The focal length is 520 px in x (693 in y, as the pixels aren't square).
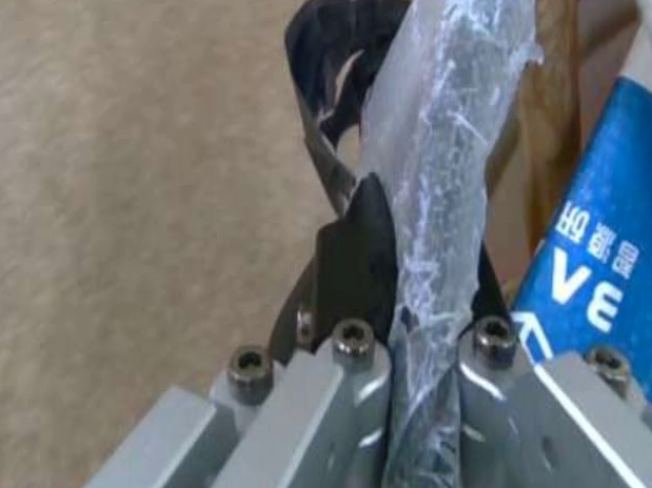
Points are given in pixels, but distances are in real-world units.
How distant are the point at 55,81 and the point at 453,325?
45.7cm

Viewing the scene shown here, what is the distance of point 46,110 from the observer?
446mm

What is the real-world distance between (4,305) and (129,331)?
0.092 metres

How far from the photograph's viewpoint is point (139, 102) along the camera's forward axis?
46.5 centimetres

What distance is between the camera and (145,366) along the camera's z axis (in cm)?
41.2

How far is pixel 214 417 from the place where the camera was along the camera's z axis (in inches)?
3.21

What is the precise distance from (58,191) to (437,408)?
417 mm

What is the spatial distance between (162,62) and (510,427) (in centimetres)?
45.6

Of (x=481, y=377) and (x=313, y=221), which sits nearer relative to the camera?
(x=481, y=377)

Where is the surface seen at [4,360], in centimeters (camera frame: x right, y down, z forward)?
(-23.9, 6.5, 39.3)

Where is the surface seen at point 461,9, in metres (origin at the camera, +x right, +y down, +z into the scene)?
(0.025, -0.033, 0.094)

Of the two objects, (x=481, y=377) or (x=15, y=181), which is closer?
(x=481, y=377)

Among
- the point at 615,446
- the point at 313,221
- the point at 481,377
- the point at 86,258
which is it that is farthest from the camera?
the point at 313,221

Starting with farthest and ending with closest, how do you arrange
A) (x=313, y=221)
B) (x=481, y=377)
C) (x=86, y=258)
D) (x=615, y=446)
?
1. (x=313, y=221)
2. (x=86, y=258)
3. (x=481, y=377)
4. (x=615, y=446)

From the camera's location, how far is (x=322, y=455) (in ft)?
0.261

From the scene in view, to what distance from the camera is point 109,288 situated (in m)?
0.421

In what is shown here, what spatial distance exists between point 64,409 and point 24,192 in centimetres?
13.8

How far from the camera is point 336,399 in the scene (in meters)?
0.083

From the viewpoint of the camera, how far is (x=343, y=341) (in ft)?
0.306

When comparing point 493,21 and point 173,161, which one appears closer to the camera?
point 493,21

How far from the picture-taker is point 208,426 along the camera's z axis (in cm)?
8.0

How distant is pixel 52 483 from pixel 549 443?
15.51 inches

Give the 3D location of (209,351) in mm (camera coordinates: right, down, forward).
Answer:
(-94, 65, 424)
